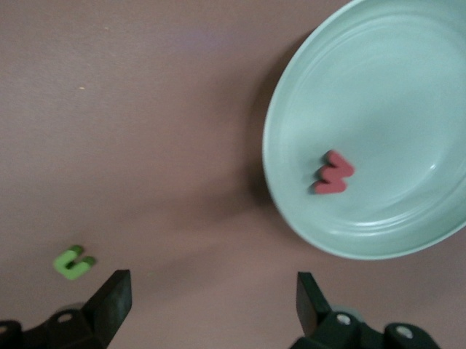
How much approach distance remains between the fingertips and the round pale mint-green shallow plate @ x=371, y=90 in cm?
5.7 cm
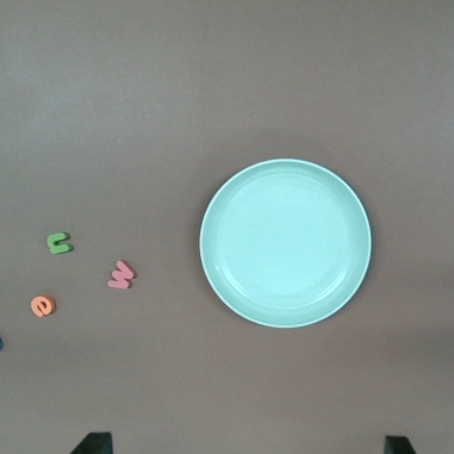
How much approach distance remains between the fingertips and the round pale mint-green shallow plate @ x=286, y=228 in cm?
39.9 cm
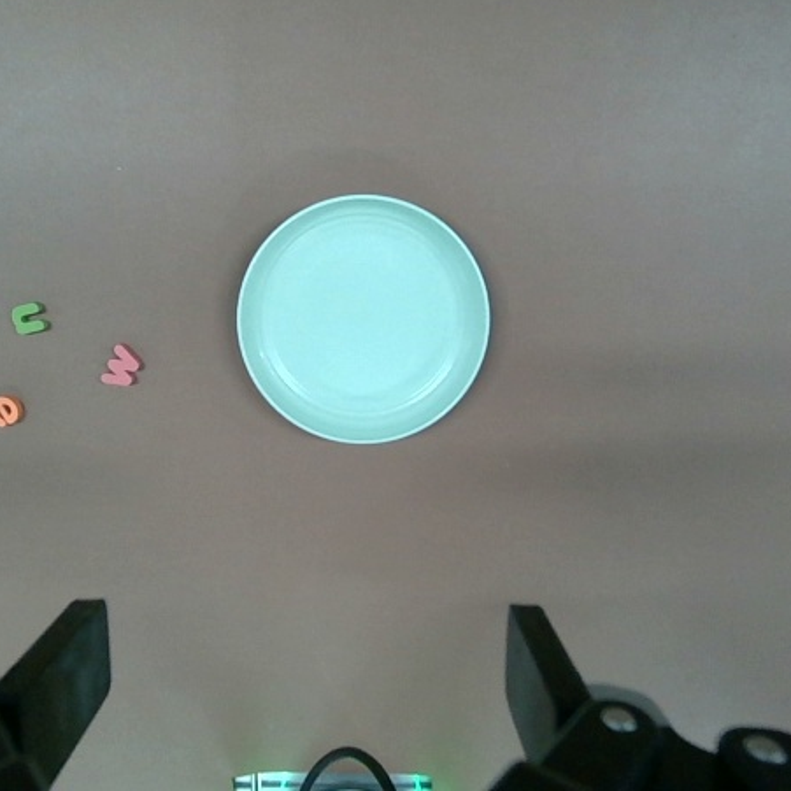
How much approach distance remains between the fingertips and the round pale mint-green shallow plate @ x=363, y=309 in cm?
39.9 cm
